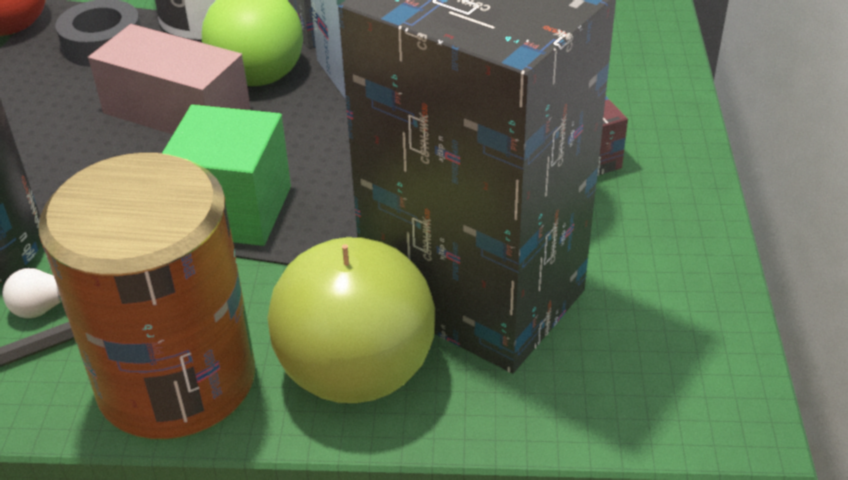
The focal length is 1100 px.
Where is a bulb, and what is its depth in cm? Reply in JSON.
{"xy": [30, 293], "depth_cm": 53.4}
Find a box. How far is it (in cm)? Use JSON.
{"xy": [480, 154], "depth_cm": 44.3}
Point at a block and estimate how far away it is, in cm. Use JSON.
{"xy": [165, 77], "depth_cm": 63.1}
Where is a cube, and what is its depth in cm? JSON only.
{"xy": [239, 163], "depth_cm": 55.4}
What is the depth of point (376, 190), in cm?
49.7
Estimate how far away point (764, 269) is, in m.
1.29
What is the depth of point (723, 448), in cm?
48.2
